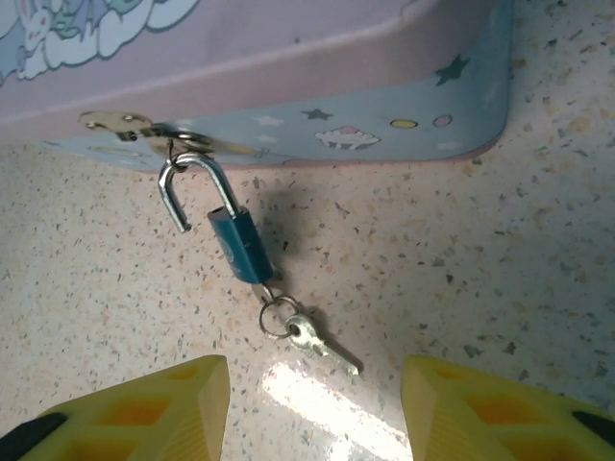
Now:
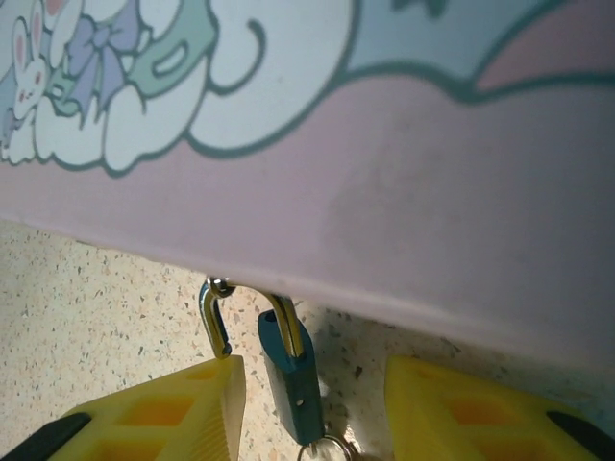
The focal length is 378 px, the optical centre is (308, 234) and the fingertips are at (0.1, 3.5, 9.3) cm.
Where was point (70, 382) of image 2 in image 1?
[57, 322]
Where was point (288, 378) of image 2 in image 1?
[233, 224]
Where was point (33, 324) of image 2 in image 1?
[16, 283]
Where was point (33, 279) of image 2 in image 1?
[12, 245]
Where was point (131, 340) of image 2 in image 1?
[110, 271]
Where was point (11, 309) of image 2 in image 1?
out of view
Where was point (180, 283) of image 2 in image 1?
[149, 215]
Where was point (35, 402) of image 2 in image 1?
[24, 349]
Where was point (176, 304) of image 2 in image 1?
[147, 233]
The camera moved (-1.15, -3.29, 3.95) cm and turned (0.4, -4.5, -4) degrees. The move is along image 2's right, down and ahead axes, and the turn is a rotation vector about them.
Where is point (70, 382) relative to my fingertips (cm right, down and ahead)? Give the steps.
Match in image 1: (57, 322)
Lens distortion: small
Corrected for the turn = (57, 322) rotated by (-0.4, 4.5, 4) degrees = (92, 305)
Shift in y = 305 − 382 = -77 px
Pixels from centre = 305 − 234 = 71 px
Depth = (focal length × move down − pixels from centre × move ahead) / shift = (378 × (-3.29) − 71 × 3.95) / (-77) = (-1243.62 − 280.45) / (-77) = -1524.07 / (-77) = 19.8 cm
Right of the camera ≈ -12.7 cm
Down from the camera ≈ 7.9 cm
Offset = (right, down, depth) − fingertips = (-12.7, 7.9, 19.8) − (0.1, 3.5, 9.3) = (-12.8, 4.4, 10.5) cm
If I closed now, would that point be between the fingertips? no
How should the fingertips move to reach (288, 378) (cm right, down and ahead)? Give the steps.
Match in image 1: (233, 224)
Lens distortion: small
Corrected for the turn = (233, 224) rotated by (-0.4, 4.5, 4) degrees = (264, 223)
Shift in y = 223 − 378 = -155 px
Pixels from centre = 223 − 234 = -11 px
Depth = (focal length × move down − pixels from centre × move ahead) / shift = (378 × (-3.29) − (-11) × 3.95) / (-155) = (-1243.62 − (-43.45)) / (-155) = -1200.17 / (-155) = 7.7 cm
Right of the camera = (x − centre x) × depth / focal length = (288 − 308) × 7.7 / 378 = -0.4 cm
Down from the camera = (y − centre y) × depth / focal length = (378 − 234) × 7.7 / 378 = 2.9 cm
Offset = (right, down, depth) − fingertips = (-0.4, 2.9, 7.7) − (0.1, 3.5, 9.3) = (-0.5, -0.6, -1.6) cm
If I closed now, would that point be between the fingertips? maybe
